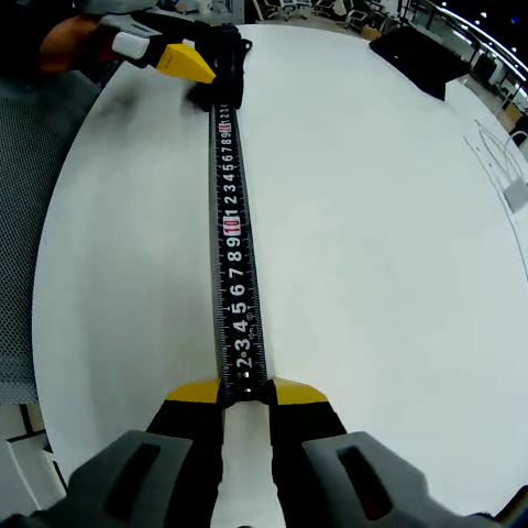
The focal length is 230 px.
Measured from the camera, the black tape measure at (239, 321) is 12.1 centimeters away.
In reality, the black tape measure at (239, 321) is 2.1 centimeters wide.
